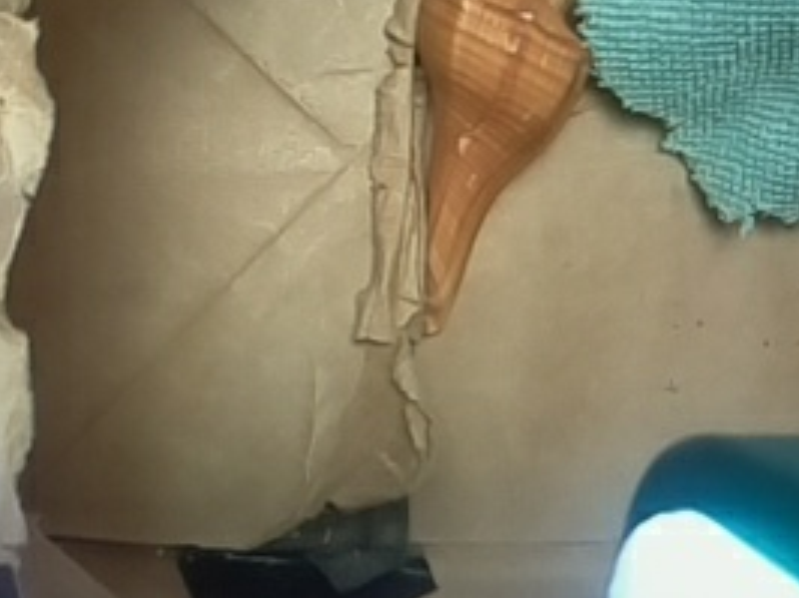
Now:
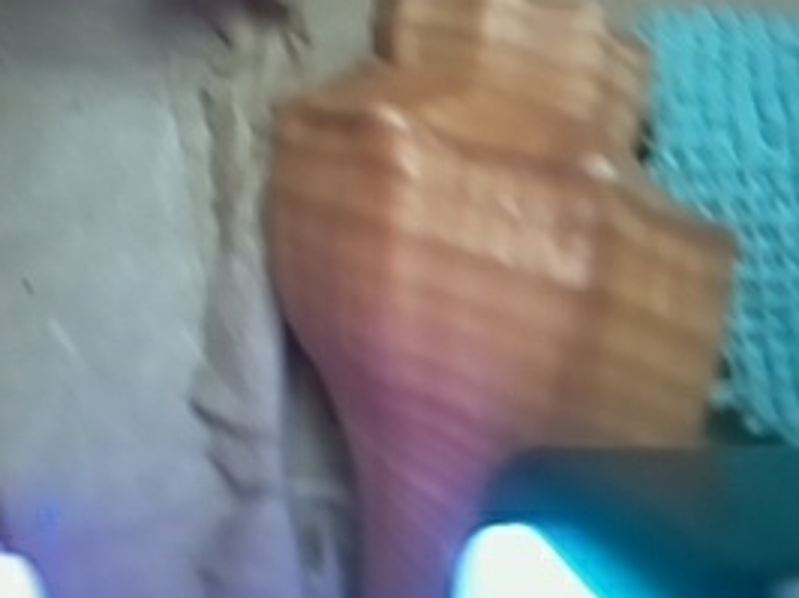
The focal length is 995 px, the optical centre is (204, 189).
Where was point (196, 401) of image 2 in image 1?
[386, 30]
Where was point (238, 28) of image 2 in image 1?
out of view
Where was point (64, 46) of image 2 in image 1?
out of view
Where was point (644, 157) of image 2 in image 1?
out of view
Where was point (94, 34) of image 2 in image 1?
out of view
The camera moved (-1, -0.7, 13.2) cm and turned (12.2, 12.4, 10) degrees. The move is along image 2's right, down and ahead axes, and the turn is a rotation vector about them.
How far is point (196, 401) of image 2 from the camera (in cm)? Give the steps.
Match in image 1: (386, 30)
Lens distortion: small
Corrected for the turn = (386, 30) rotated by (-12.2, -12.4, -10) degrees = (157, 234)
Disparity in y = 234 − 401 = -167 px
Pixels from centre = 234 − 189 = 45 px
Depth = (focal length × move down − pixels from centre × move ahead) ÷ disparity = (995 × (-0.7) − 45 × 13.2) ÷ (-167) = (-696.5 − 594) ÷ (-167) = -1290.5 ÷ (-167) = 7.7 cm
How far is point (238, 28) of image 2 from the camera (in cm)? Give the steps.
Match in image 1: out of view, so can't triangulate
Depth ≈ 8.3 cm
